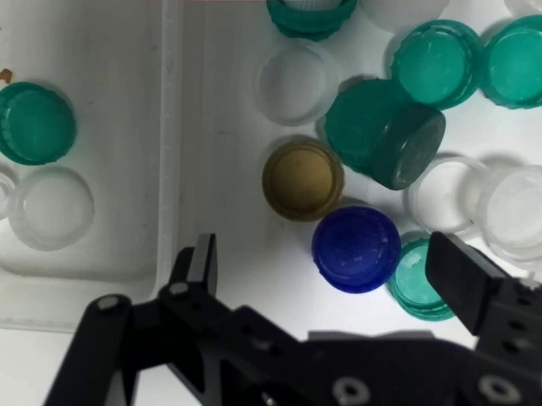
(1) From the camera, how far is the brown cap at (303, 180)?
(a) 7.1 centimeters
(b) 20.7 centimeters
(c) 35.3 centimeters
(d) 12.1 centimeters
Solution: b
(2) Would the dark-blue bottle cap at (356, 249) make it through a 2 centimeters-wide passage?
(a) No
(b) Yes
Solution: a
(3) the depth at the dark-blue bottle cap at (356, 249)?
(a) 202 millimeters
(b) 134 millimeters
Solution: a
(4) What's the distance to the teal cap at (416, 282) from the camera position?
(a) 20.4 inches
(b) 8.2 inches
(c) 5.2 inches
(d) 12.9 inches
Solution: b
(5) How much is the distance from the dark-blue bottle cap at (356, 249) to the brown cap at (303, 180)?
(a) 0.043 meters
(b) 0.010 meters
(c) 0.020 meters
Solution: a
